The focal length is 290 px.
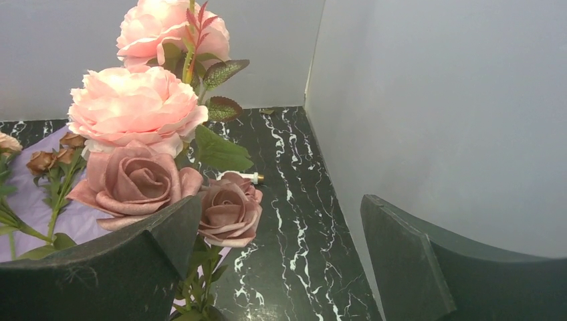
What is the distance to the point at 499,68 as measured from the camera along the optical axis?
0.250 m

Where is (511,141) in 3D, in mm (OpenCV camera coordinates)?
(195, -19, 245)

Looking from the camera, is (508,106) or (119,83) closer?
(119,83)

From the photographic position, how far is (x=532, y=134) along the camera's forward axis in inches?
9.00

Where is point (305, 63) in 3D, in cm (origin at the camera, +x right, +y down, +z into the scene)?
(5.8, -26.5, 76.9)

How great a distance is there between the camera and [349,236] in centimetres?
62.7

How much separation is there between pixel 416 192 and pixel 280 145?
1.423 ft

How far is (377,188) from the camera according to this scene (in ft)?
1.586

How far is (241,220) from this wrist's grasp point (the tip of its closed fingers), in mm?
60

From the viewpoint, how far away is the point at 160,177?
13.7 centimetres

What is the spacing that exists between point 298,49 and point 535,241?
0.633 m

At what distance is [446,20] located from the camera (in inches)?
11.95

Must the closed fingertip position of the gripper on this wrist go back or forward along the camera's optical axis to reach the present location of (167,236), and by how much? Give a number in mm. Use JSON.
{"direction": "back", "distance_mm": 43}

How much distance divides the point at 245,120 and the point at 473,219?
0.618 m

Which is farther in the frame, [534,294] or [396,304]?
[396,304]

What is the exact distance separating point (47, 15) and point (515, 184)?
0.784 m

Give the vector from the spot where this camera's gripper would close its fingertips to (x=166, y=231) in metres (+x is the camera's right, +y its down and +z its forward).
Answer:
(-0.041, 0.006, -0.043)

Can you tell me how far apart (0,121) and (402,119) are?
2.963 ft

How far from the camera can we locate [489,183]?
27.1cm

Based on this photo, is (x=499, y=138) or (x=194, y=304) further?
(x=194, y=304)

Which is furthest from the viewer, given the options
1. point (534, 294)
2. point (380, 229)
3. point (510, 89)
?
point (510, 89)

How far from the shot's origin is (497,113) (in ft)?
0.837

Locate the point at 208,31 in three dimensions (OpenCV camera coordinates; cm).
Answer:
(-4.9, -8.7, 18.8)

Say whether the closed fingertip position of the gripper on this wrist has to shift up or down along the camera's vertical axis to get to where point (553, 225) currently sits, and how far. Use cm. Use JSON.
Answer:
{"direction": "down", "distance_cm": 2.8}

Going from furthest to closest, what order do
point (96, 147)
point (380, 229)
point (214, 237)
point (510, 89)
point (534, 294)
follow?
point (510, 89) > point (214, 237) > point (96, 147) > point (380, 229) > point (534, 294)

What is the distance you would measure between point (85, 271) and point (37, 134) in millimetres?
834

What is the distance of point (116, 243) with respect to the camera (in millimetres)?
83
